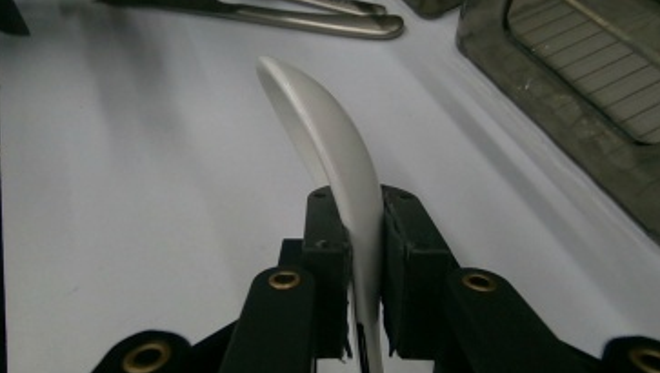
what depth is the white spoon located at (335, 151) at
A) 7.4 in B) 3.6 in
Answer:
B
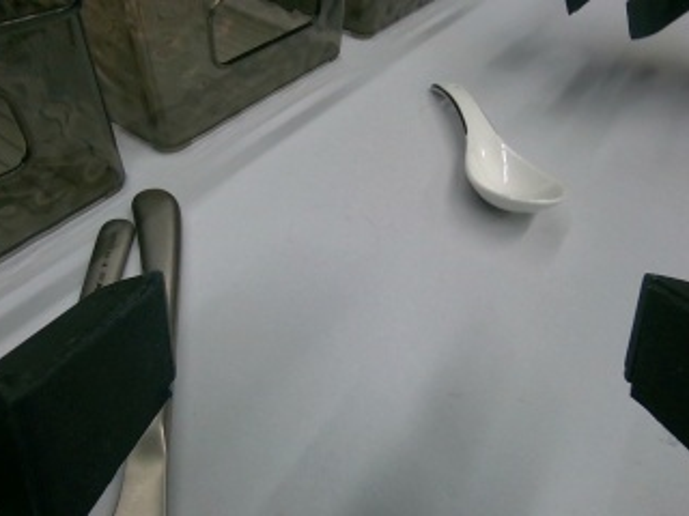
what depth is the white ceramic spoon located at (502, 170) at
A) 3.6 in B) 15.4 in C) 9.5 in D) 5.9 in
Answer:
C
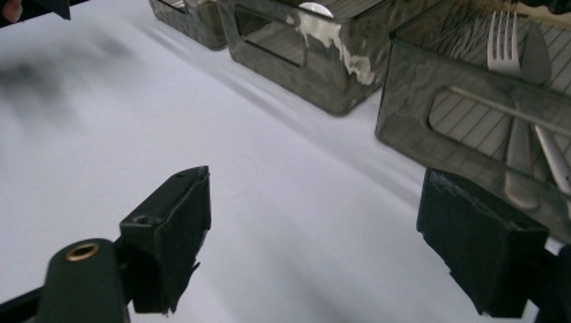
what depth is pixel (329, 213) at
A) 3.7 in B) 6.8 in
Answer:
B
